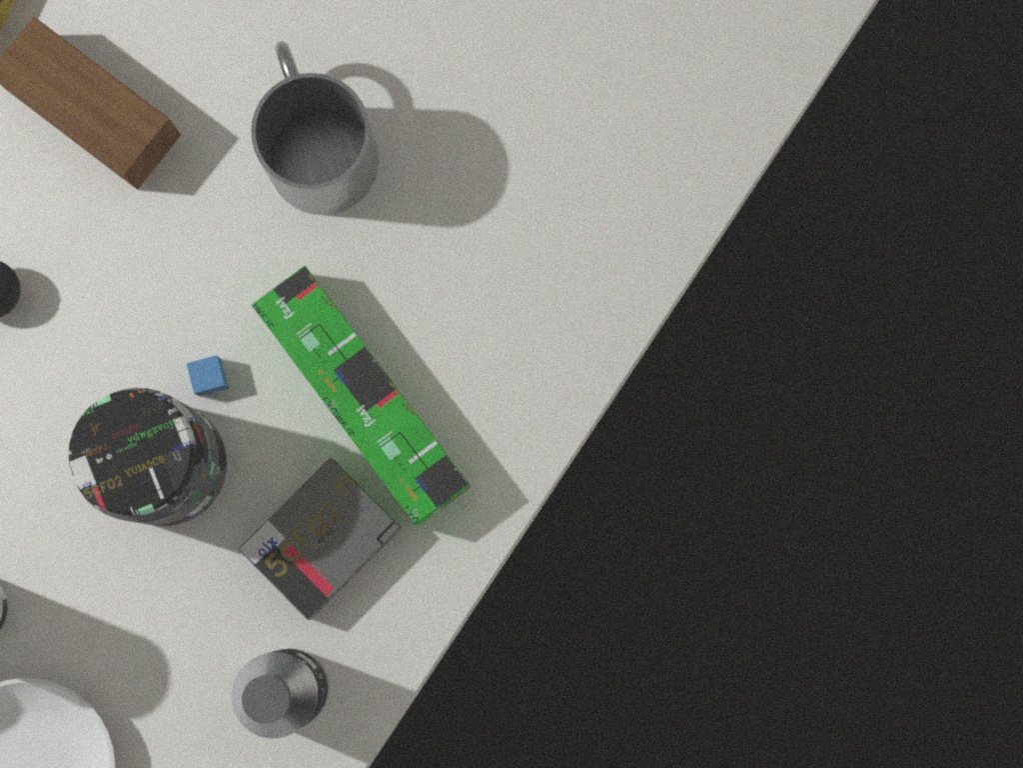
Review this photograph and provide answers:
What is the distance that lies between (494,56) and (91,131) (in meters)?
0.293

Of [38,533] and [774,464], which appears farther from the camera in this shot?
[774,464]

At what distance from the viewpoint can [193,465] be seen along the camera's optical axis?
1.185 meters

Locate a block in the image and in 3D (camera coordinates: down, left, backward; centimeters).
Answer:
(207, 375), at (-0.6, 21.4, -128.9)

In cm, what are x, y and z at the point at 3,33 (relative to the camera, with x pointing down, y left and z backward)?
(-25.6, 37.1, -133.8)

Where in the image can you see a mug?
(315, 140)

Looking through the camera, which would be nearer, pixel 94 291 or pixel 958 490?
pixel 94 291

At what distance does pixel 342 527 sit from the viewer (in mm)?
1273

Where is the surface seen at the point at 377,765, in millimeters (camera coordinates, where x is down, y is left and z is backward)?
(442, 156, -2126)

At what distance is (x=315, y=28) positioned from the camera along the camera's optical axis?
1.339 meters

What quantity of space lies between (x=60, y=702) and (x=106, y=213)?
0.348 metres

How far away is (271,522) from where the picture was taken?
1.273 metres

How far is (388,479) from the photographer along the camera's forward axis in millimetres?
1264

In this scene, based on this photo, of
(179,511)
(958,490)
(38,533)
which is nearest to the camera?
(179,511)

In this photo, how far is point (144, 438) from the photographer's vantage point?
1179 mm

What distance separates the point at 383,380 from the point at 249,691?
24.1cm

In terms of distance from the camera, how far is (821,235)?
7.200 feet

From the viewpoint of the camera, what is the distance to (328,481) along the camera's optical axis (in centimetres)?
127.6

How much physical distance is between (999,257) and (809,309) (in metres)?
0.237
